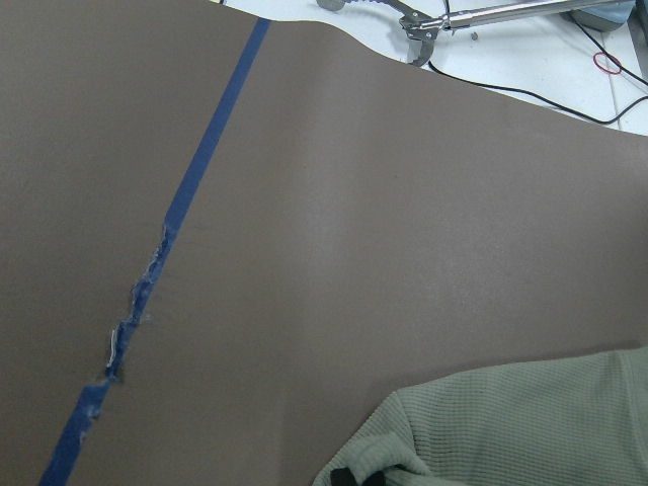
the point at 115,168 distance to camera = 0.27 m.
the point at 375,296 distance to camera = 0.26 m.
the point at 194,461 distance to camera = 0.21 m.
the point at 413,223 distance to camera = 0.29 m.
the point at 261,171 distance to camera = 0.29 m.
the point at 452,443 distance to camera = 0.23 m.
